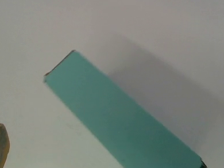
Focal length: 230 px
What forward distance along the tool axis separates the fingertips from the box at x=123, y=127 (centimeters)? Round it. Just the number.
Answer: 7
